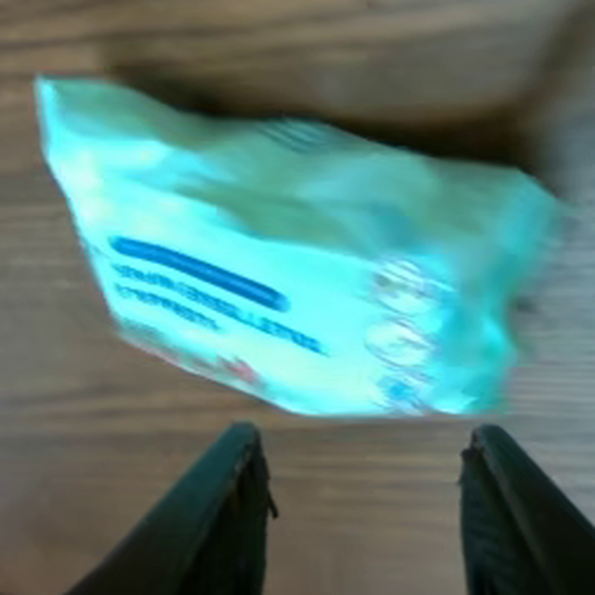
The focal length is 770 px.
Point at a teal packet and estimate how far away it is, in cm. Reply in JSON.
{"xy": [316, 257], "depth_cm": 15.1}
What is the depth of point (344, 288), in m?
0.150
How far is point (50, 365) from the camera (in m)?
0.295
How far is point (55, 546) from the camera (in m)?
0.389
